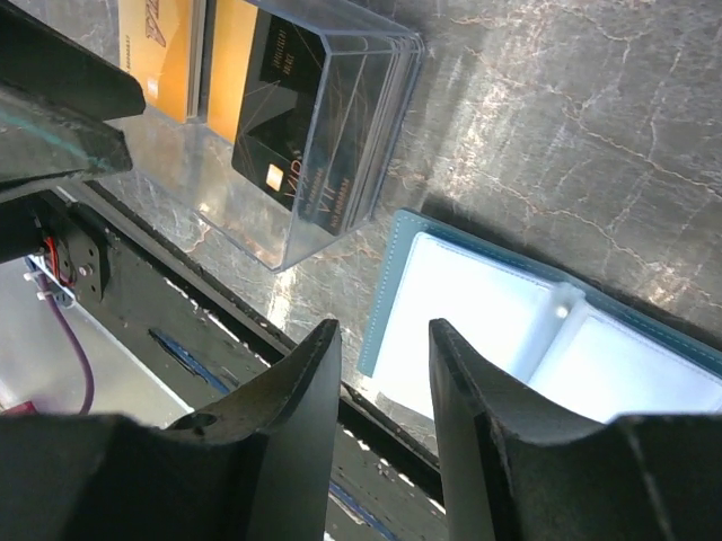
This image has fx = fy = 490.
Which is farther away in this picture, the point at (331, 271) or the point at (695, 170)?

Farther: the point at (331, 271)

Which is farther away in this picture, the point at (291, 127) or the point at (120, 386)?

Farther: the point at (120, 386)

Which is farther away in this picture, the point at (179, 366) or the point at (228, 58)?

Farther: the point at (179, 366)

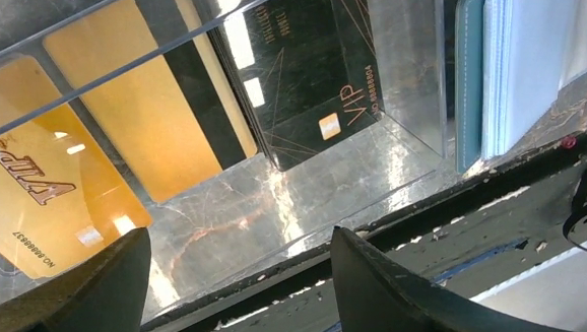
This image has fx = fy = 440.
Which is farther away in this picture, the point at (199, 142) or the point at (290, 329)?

Farther: the point at (290, 329)

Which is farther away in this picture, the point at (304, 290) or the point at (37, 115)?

Farther: the point at (304, 290)

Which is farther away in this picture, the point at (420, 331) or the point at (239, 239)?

Farther: the point at (239, 239)

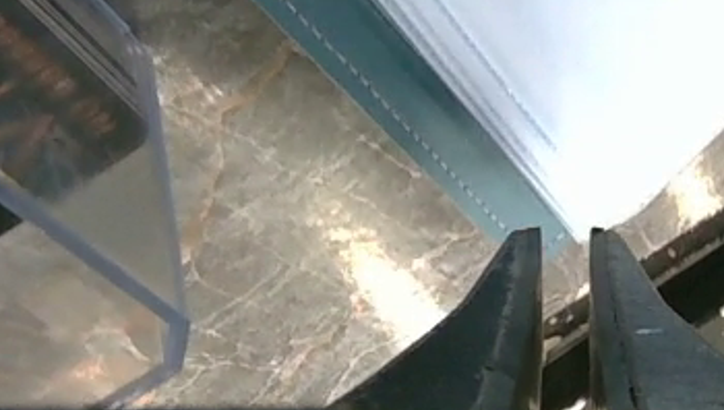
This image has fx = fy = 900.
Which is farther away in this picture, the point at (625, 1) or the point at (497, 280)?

Farther: the point at (625, 1)

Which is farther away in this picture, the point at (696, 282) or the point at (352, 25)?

Farther: the point at (696, 282)

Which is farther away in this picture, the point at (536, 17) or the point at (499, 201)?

Farther: the point at (499, 201)

